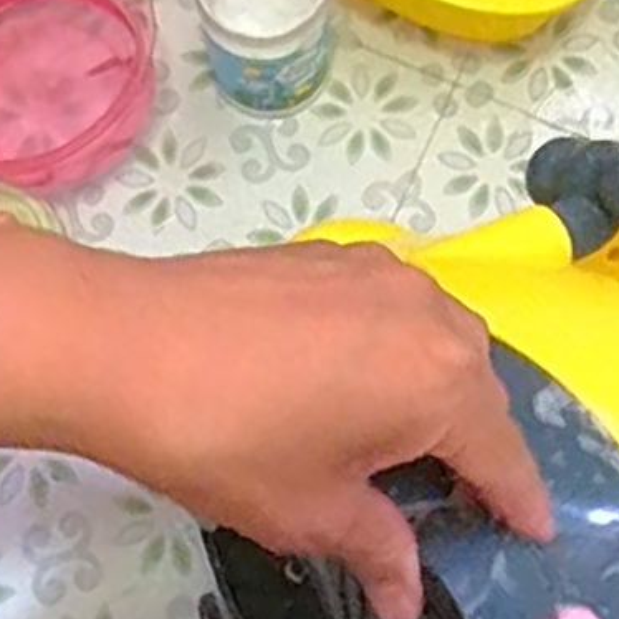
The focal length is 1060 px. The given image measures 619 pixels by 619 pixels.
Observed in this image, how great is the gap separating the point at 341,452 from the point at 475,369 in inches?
1.40

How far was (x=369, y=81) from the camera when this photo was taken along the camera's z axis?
747mm

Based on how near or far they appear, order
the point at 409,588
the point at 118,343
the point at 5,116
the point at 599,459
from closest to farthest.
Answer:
the point at 118,343 < the point at 409,588 < the point at 599,459 < the point at 5,116

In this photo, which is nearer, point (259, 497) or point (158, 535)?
point (259, 497)

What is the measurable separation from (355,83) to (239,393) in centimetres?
54.8

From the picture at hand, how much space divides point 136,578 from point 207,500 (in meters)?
0.46

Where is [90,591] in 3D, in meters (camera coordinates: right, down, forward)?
(-0.137, 0.176, 0.675)

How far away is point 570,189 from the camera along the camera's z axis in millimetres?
480

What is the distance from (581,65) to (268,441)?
588 mm

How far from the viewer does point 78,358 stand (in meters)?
0.22

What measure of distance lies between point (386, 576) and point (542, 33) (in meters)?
0.56

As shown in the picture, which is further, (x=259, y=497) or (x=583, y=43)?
(x=583, y=43)

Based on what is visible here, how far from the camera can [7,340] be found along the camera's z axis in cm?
22.0

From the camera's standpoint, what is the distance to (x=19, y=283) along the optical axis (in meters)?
0.23

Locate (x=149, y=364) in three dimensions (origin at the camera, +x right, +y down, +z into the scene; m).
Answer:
(-0.034, 0.012, 0.229)

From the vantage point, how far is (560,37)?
749mm

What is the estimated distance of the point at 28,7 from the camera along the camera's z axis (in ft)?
2.41

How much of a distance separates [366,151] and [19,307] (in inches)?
21.04

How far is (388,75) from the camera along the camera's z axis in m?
0.75

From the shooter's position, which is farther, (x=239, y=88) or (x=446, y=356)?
(x=239, y=88)

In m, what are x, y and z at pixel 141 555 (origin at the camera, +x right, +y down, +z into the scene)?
(-0.105, 0.154, 0.675)

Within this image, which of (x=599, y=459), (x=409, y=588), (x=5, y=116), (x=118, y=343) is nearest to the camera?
(x=118, y=343)

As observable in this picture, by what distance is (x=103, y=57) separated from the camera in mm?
744
